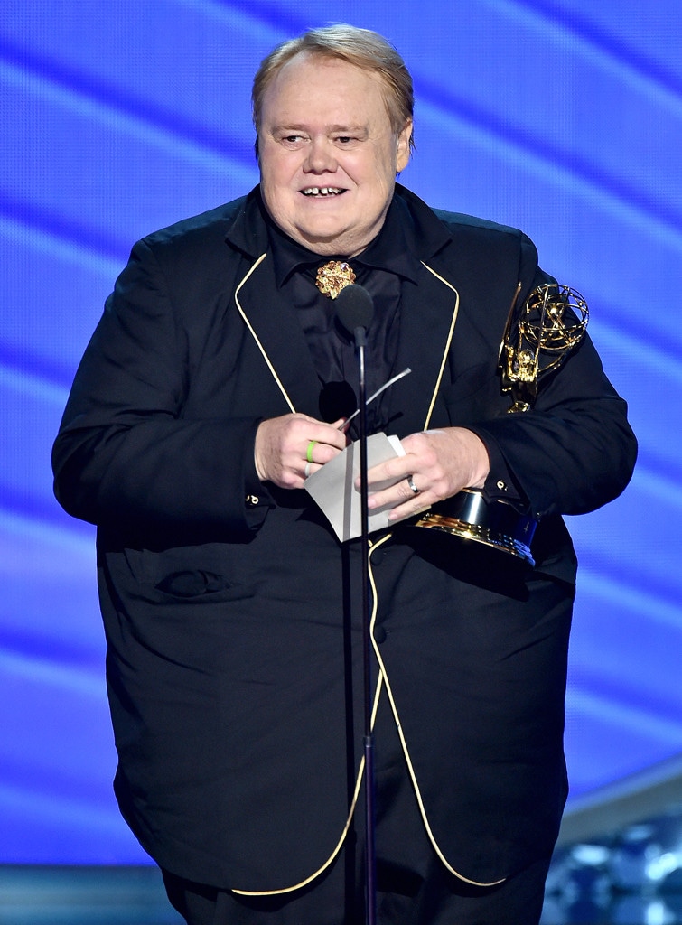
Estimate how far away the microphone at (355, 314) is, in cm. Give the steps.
Opposite edges: (356, 283), (356, 345)
Actual span parallel to the image plane ≈ 6.7 cm
Apparent span = 345 - 283 = 62 px
Focal length ≈ 11120 px
Depth = focal length × actual span / apparent span = 11120 × 6.7 / 62 = 1201.7 cm
